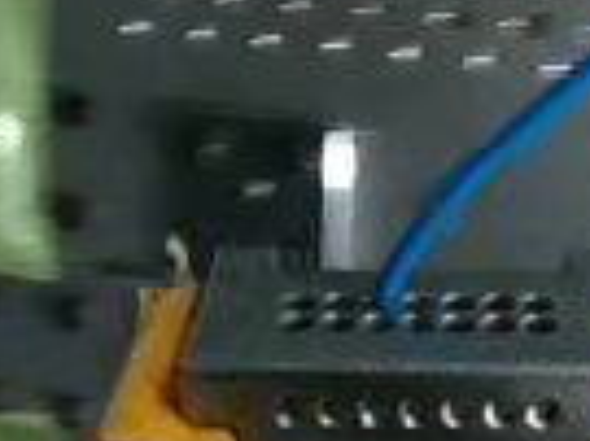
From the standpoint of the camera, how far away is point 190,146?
36.3cm

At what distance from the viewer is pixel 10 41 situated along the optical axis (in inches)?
15.09

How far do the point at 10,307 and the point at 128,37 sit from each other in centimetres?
9.1

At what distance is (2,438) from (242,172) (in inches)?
4.72

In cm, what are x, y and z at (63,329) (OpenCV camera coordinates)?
(-6.7, 3.2, 39.4)

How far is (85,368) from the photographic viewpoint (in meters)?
0.393

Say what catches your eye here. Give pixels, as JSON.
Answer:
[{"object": "connector", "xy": [417, 334]}]

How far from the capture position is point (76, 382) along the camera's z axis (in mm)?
395

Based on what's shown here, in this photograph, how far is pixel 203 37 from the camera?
0.360 m

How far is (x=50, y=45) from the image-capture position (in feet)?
1.247

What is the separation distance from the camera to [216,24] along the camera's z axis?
35.8cm

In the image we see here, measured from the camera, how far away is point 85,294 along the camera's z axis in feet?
1.276

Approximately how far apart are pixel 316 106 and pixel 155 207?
0.189ft

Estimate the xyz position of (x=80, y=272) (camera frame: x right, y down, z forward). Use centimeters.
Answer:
(-6.2, 1.5, 38.9)

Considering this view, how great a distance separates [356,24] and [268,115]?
0.035 metres
